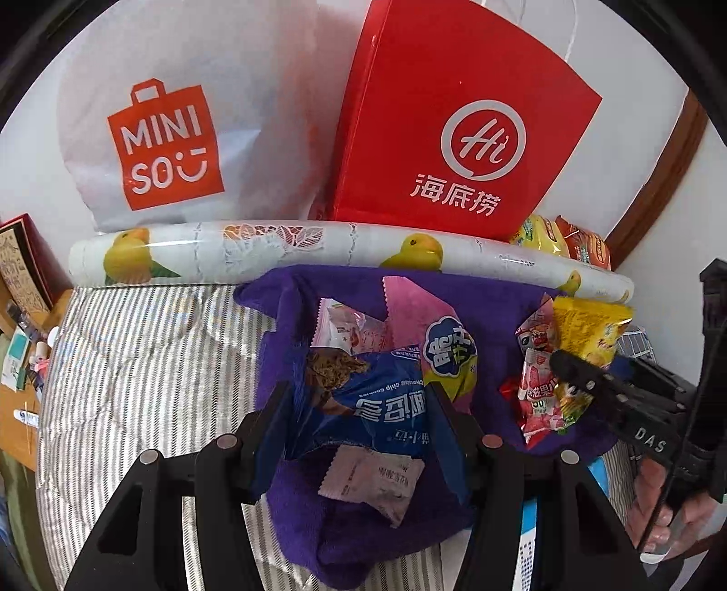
Estimate the distance between the camera and the purple towel at (495, 313). I need it in centimetres. Number only.
27.4
Estimate the distance between the camera and the duck-print roll at (290, 246). I need it in centimetres. Number only.
19.9
What distance separates the white Miniso bag at (181, 113) from the camera? I need it in centimetres. Number only.
11.5
